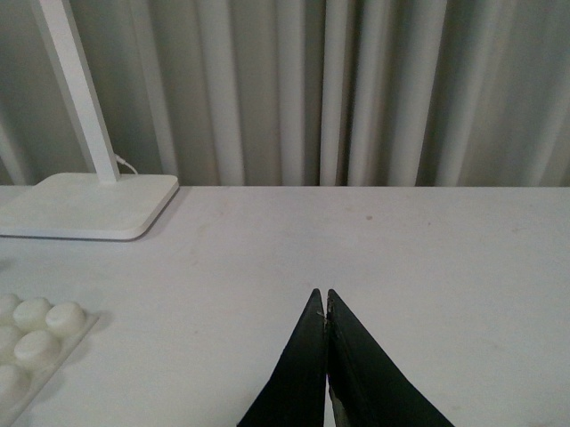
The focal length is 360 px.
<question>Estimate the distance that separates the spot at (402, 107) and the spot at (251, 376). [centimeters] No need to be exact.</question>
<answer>42 cm.</answer>
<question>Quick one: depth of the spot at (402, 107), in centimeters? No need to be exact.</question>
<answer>52 cm.</answer>
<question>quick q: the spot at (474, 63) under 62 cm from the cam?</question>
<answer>Yes.</answer>
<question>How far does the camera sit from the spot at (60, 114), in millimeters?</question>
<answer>587 mm.</answer>
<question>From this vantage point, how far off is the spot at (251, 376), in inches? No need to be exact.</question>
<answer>11 in.</answer>
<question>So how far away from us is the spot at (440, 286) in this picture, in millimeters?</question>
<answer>357 mm.</answer>
